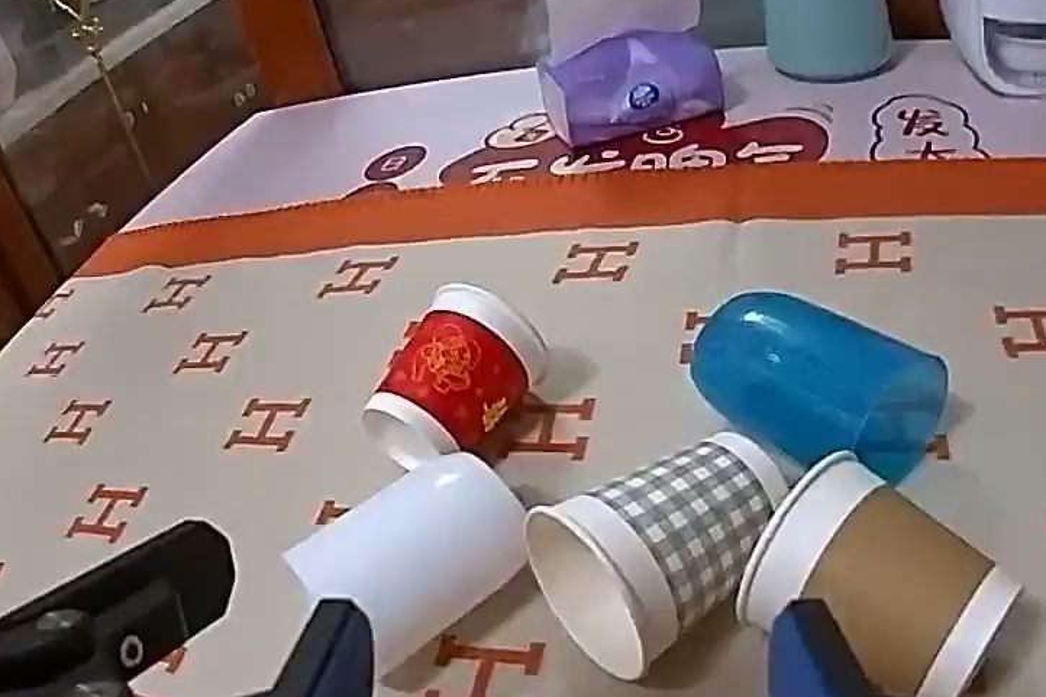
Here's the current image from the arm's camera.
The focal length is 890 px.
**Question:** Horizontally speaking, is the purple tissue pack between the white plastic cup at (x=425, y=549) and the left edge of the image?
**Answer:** No.

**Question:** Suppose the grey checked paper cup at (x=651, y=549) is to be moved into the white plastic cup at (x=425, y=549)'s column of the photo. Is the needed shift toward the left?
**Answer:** Yes.

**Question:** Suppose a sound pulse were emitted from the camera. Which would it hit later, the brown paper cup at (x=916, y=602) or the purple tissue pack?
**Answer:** The purple tissue pack.

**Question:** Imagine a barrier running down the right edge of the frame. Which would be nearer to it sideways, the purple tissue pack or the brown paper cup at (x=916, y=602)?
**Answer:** The brown paper cup.

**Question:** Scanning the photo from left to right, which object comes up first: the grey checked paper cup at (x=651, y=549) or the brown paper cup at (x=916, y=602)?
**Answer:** The grey checked paper cup.

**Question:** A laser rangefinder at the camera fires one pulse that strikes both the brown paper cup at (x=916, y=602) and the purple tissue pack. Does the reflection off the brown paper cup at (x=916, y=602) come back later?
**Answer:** No.

